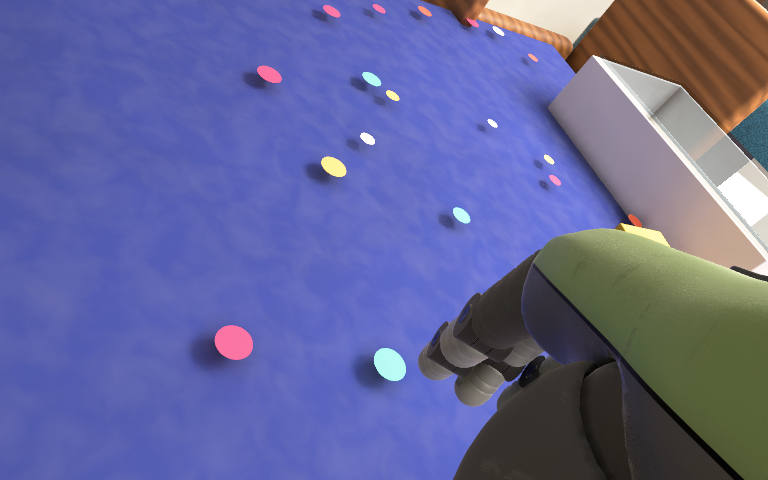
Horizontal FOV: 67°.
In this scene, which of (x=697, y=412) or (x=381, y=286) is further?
(x=381, y=286)

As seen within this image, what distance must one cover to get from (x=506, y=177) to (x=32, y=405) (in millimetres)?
907

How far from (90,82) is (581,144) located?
43.27 inches

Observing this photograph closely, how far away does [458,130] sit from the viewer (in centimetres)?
119.6

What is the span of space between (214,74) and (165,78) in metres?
0.086

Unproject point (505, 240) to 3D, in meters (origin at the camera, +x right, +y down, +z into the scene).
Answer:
(0.213, 0.001, 1.021)

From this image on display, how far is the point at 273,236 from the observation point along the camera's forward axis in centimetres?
75.5

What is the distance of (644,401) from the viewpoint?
7.2 centimetres

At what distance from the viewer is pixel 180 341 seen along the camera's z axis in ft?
1.964

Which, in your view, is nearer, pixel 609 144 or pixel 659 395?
pixel 659 395

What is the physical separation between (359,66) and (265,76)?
0.278 meters

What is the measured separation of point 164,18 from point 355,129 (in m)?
0.354

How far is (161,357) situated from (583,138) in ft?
3.834

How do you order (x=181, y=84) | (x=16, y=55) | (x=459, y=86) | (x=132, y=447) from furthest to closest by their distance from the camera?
(x=459, y=86), (x=181, y=84), (x=16, y=55), (x=132, y=447)

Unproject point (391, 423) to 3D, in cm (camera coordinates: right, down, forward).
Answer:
(0.9, 20.9, 66.2)

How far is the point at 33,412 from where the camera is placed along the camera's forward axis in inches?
19.37

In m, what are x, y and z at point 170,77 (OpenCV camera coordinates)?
(-0.313, -0.239, 0.855)

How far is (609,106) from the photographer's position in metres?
1.375

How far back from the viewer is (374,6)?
1330 mm

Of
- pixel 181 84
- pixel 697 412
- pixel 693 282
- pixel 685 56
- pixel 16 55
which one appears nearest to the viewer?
pixel 697 412

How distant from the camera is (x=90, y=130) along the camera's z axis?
0.717 meters

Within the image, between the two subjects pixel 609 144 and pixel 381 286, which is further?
pixel 609 144

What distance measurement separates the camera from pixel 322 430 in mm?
614
